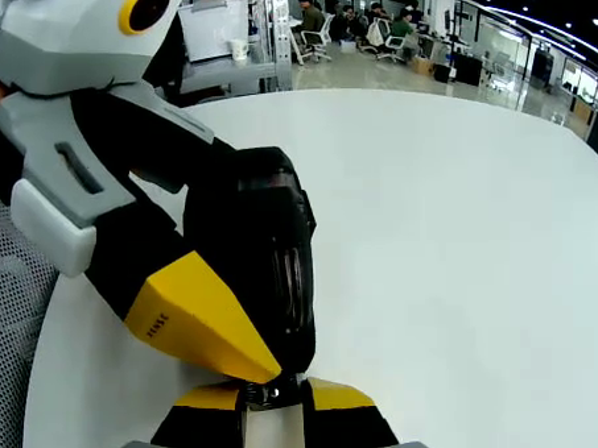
Query: Give me the depth of the point at (358, 198). I need it in cm. Round it. Don't use digits.
Result: Twenty-two centimetres
Query: Checking: how far is the point at (346, 20) from my camera right now, in cm? Round it. Don't use digits.
Result: Four hundred one centimetres
Query: How much distance separates the camera from the point at (209, 303), in cm? Round it. Don't use digits.
Result: Seven centimetres
Query: If I'm looking through this camera, how far away is the point at (391, 420), in cm? Round it. Don't use digits.
Result: Ten centimetres
